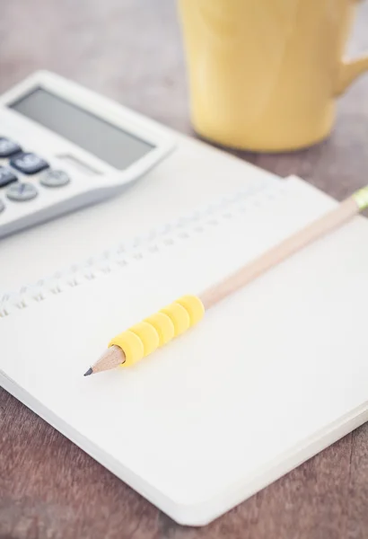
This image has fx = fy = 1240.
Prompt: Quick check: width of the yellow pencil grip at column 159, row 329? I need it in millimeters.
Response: 11 mm

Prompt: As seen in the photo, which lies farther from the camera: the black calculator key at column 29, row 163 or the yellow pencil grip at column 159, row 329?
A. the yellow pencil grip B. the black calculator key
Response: B. the black calculator key

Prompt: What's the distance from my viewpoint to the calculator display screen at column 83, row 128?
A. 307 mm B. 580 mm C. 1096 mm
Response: B. 580 mm

